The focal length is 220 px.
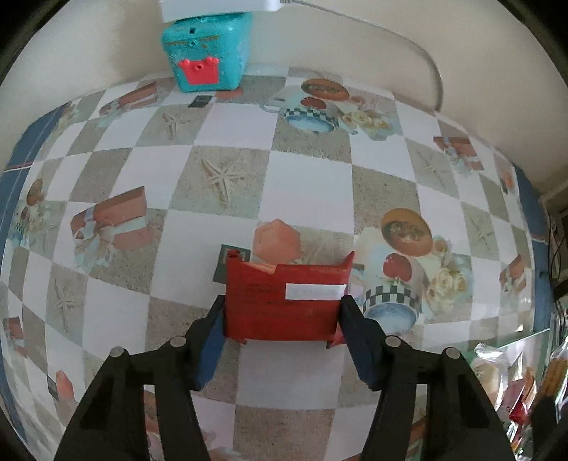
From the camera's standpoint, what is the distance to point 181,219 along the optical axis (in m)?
0.140

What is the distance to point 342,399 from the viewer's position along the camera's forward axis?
0.376 feet

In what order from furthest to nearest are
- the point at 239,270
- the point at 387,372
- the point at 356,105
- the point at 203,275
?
1. the point at 356,105
2. the point at 203,275
3. the point at 239,270
4. the point at 387,372

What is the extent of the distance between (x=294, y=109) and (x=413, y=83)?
18.3 centimetres

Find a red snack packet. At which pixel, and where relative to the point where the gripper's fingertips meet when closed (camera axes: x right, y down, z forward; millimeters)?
(284, 301), offset (1, -6, -24)

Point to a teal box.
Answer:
(206, 60)

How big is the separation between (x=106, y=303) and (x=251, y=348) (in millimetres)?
113

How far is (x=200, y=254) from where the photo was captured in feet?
0.440

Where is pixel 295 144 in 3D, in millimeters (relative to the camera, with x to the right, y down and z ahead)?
(10, -81, 165)

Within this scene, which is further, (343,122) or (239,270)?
(343,122)

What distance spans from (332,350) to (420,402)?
101 millimetres

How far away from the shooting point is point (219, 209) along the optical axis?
144mm

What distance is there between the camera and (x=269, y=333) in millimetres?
106

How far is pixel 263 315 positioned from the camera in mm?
106

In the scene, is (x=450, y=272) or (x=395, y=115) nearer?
(x=450, y=272)

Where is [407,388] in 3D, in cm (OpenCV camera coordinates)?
(3.9, 4.6, 4.9)

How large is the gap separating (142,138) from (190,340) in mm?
189

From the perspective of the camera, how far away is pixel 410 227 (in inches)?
6.04

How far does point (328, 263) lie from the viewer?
13.9 centimetres
